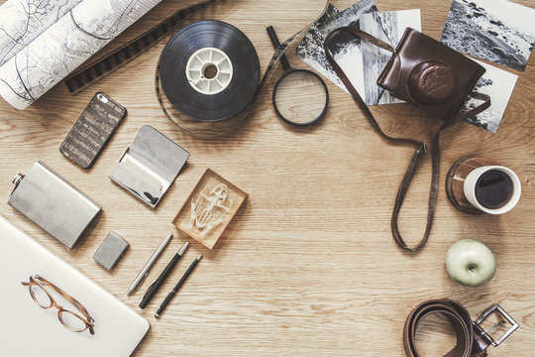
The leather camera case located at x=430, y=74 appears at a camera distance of 848 mm.
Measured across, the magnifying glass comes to 93 mm.
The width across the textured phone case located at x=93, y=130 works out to 62 mm.
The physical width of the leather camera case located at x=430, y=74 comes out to 141 mm.
